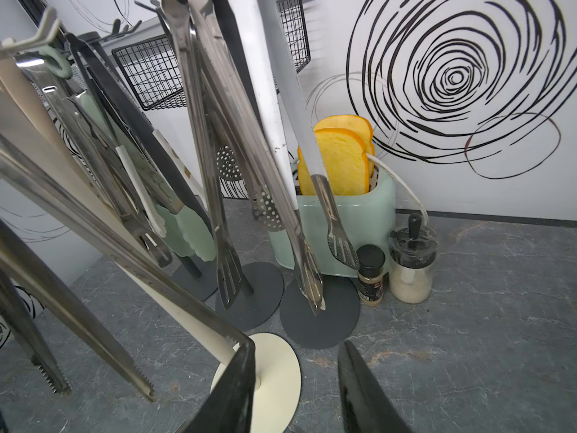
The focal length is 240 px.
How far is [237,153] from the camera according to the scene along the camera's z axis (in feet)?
0.644

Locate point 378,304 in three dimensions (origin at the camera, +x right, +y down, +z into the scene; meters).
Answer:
(0.148, 0.134, 0.394)

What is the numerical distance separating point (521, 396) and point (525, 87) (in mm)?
389

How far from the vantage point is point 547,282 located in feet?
1.147

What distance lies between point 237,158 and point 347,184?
0.206 metres

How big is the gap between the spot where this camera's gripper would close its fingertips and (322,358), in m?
0.308

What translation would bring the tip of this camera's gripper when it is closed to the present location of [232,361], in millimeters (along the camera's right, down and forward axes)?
(-22, -5, -13)

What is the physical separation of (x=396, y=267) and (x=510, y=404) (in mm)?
182

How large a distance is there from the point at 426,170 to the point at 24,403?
0.847 metres

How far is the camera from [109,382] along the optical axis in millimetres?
428

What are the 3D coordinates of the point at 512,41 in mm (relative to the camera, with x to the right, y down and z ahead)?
(310, -225, 324)

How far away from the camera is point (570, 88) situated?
32.7 cm

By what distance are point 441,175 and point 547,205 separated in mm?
182

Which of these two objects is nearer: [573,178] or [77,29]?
[573,178]

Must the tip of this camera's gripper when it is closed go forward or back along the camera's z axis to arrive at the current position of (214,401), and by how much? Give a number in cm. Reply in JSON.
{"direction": "back", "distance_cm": 2.9}

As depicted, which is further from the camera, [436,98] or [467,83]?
[436,98]

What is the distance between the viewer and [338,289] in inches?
16.98

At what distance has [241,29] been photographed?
0.137 metres

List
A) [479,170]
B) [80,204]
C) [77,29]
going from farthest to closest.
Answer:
1. [77,29]
2. [479,170]
3. [80,204]

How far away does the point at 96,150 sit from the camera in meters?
0.258

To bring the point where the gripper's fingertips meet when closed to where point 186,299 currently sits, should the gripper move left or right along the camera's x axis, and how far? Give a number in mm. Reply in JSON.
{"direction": "left", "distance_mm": 76}

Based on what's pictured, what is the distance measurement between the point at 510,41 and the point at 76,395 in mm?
853

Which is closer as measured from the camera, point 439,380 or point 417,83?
point 439,380

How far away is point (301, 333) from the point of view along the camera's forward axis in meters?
0.395

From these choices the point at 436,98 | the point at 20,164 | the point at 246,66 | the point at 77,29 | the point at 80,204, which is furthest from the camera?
the point at 77,29

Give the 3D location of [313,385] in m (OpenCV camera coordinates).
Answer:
(0.036, 0.221, 0.341)

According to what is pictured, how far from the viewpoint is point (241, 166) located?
0.203 m
